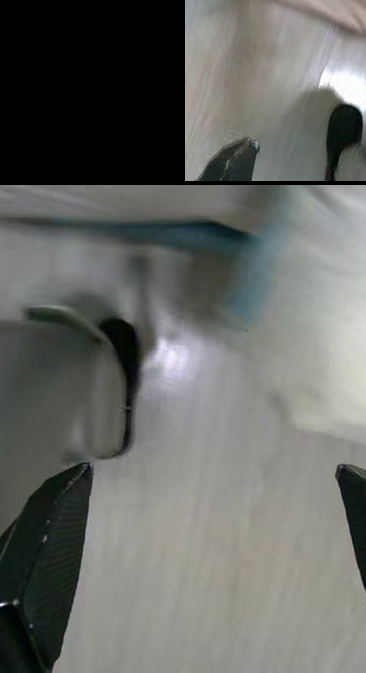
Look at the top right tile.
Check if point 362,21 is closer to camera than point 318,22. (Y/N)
Y.

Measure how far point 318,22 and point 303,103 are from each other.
About 157 mm.

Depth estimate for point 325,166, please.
About 632 mm.

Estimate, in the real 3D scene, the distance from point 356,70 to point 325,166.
About 199 mm.

